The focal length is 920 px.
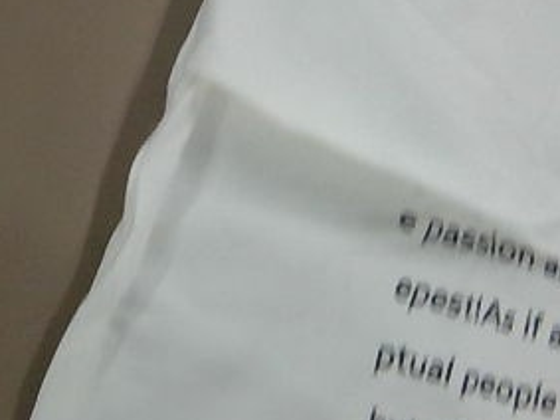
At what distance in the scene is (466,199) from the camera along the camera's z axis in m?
0.297

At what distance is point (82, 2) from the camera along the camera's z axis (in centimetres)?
27.3

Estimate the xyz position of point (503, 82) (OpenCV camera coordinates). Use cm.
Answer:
(7.2, -4.2, 31.1)

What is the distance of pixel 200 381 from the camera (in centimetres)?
27.1

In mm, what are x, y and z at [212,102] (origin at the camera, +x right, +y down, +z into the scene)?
(-20, -33, 278)

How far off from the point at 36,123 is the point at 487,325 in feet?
0.496

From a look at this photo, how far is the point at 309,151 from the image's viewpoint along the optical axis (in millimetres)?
283

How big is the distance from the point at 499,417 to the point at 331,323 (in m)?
0.059

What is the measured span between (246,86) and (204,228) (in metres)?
0.045

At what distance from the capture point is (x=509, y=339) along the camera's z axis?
29.9 cm

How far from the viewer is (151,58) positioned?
279 mm

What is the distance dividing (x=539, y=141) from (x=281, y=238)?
0.093 meters

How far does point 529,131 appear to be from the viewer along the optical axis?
0.311m

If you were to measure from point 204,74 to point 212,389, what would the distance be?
0.308 ft

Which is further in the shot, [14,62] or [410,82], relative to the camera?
[410,82]

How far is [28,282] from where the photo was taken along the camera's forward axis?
0.860ft

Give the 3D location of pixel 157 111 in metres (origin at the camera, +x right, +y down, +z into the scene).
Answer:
(-0.037, -0.030, 0.277)

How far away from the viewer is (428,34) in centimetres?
30.5

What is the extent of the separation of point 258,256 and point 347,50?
0.071 m

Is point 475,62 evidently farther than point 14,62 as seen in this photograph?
Yes
